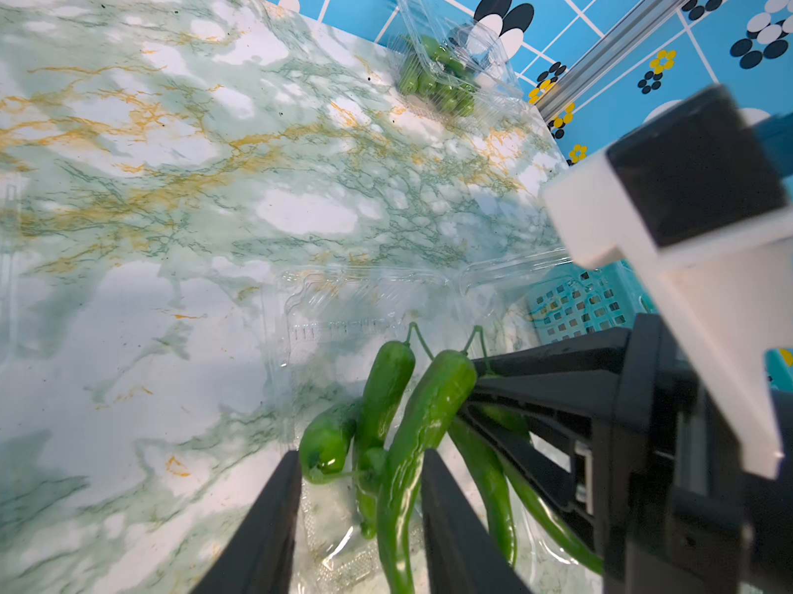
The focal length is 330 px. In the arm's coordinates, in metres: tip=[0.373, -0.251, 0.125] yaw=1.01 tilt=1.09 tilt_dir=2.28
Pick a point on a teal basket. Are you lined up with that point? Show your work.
Teal basket: at (573, 303)
Going straight down, the gripper lands at: (251, 477)
Gap right in the image ≈ 0.262 m
Gap up in the image ≈ 0.136 m
Image right, in the arm's axes = (cos(yaw), sin(yaw)) = (cos(1.01), sin(1.01)) = (0.532, 0.847)
Image up, in the arm's axes = (-sin(yaw), cos(yaw)) = (-0.847, 0.532)
Move = gap right × image right + gap up × image up = 0.262 × (0.532, 0.847) + 0.136 × (-0.847, 0.532) = (0.024, 0.294) m
New position = tip + move = (0.373, -0.251) + (0.024, 0.294) = (0.397, 0.043) m
Length of the move = √(0.024² + 0.294²) = 0.295 m
Lined up (within 0.02 m)? 0.295 ≥ 0.02, so no
